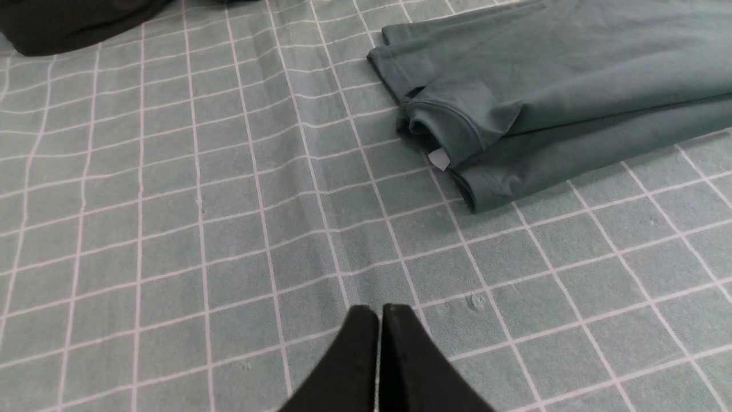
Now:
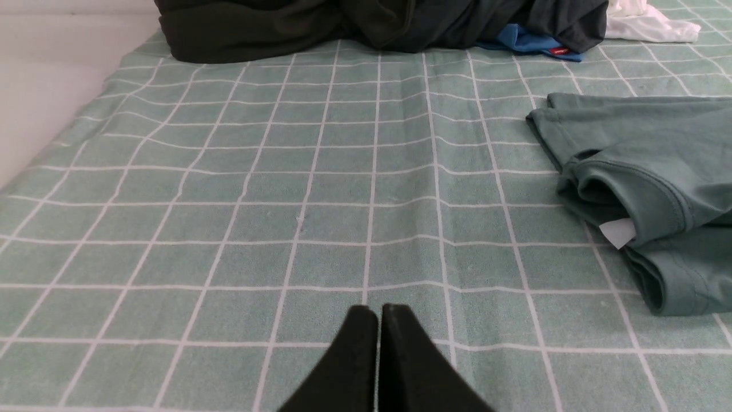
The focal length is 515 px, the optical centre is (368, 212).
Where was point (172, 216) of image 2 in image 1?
[86, 226]
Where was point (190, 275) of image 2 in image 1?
[122, 275]
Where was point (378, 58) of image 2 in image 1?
[225, 13]
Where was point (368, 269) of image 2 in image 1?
[266, 232]
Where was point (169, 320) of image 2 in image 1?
[119, 316]
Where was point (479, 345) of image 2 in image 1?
[358, 269]
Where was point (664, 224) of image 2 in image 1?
[467, 149]
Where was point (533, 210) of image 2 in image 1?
[383, 147]
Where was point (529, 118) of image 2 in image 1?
[369, 57]
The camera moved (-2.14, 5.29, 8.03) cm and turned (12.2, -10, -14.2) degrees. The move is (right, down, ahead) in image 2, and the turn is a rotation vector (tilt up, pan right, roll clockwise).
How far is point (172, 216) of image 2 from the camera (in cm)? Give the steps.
In image 1: (86, 226)
Lens distortion: small
Corrected for the turn = (86, 226) rotated by (-12.2, 10, 14.2) degrees = (182, 276)
Parallax in y = 276 − 216 = 60 px
Pixels from centre = 276 − 212 = 64 px
Depth = (focal length × move down − pixels from centre × move ahead) ÷ parallax = (515 × 5.29 − 64 × 8.03) ÷ 60 = (2724.35 − 513.92) ÷ 60 = 2210.43 ÷ 60 = 36.8 cm
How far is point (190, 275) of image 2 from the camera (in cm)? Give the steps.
In image 1: (122, 275)
Lens distortion: small
Corrected for the turn = (122, 275) rotated by (-12.2, 10, 14.2) degrees = (197, 331)
Parallax in y = 331 − 275 = 56 px
Pixels from centre = 331 − 212 = 119 px
Depth = (focal length × move down − pixels from centre × move ahead) ÷ parallax = (515 × 5.29 − 119 × 8.03) ÷ 56 = (2724.35 − 955.57) ÷ 56 = 1768.78 ÷ 56 = 31.6 cm
